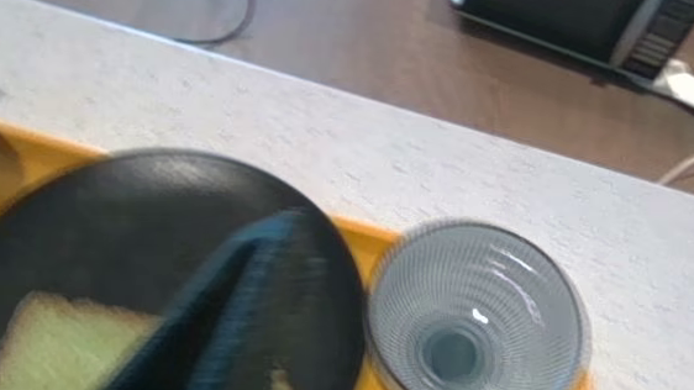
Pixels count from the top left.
Question: camera to the point at x=450, y=25 distance pls
[cm] No need to be exact. Write numbers in words.
Answer: one hundred seventy-five centimetres

Question: Check whether the distance from the camera to the point at x=579, y=359 is below 30 centimetres.
Answer: no

Question: Checking: how far is the point at x=47, y=232 from my camera right now, in cm? No need to be exact. Write numbers in words.
Answer: forty-four centimetres

Question: Would the point at x=352, y=214 be more than 30 centimetres from the camera in this shot?
Answer: yes

Question: the camera and the point at x=59, y=88 less than 40 centimetres apart?
Answer: no

Question: How far does the camera sit from the point at x=110, y=77, in cm? No need to be exact. Write numbers in words.
Answer: fifty-two centimetres

Question: Estimate the camera's range to the point at x=619, y=225. [cm] No need to be exact. Write numbers in words.
Answer: fifty-two centimetres

